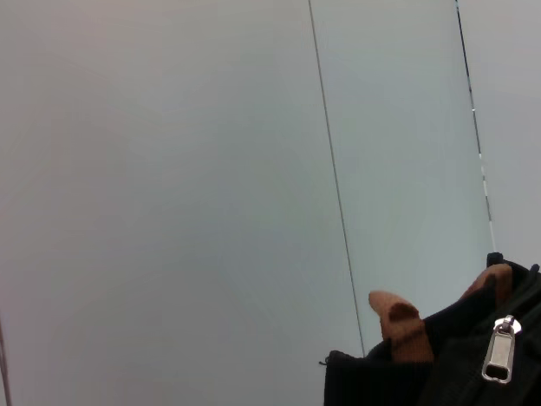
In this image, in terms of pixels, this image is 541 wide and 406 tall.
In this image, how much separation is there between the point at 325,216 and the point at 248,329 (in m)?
0.175

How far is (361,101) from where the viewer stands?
70.8cm

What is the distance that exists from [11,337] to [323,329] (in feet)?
1.158

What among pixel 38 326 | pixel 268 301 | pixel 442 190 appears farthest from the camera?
pixel 442 190

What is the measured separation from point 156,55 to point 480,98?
2.111 ft

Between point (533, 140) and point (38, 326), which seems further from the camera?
point (533, 140)

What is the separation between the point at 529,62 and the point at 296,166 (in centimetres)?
49.8

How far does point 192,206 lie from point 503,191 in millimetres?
653

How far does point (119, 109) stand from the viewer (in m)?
0.468

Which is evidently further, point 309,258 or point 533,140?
point 533,140

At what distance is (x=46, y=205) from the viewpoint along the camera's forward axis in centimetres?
42.3

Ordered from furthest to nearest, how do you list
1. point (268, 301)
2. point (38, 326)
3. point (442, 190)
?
point (442, 190) → point (268, 301) → point (38, 326)

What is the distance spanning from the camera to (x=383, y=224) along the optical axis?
729mm

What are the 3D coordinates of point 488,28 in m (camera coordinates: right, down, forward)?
(0.363, -0.292, 0.893)

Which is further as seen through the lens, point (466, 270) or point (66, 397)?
point (466, 270)

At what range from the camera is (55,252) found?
42.5cm

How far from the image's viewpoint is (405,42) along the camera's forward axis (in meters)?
0.784

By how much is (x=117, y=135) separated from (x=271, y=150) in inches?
7.29

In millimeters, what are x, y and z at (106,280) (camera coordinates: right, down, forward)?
(-140, 66, 451)

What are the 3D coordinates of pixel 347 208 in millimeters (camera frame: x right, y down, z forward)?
(99, 7, 679)

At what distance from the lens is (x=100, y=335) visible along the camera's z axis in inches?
17.52

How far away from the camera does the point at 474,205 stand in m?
0.901

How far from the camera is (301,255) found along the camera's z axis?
2.021 ft
